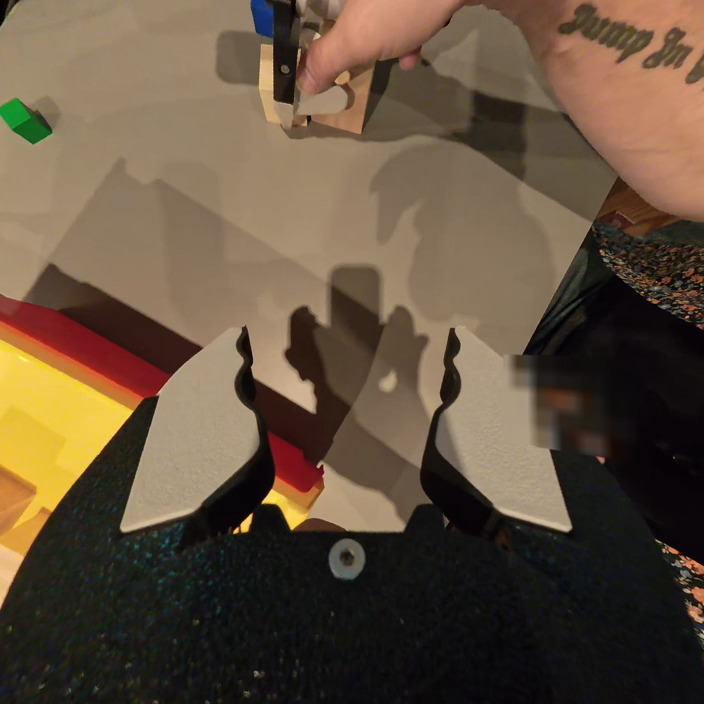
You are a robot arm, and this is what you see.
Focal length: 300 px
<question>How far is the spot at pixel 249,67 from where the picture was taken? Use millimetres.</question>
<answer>291 millimetres</answer>
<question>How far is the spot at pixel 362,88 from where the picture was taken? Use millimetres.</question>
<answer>258 millimetres</answer>
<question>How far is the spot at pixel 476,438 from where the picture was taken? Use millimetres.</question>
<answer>75 millimetres</answer>
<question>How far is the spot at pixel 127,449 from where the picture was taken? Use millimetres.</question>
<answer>71 millimetres</answer>
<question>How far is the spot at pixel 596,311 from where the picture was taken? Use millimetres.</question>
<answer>395 millimetres</answer>
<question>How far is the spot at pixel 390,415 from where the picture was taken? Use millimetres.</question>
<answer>306 millimetres</answer>
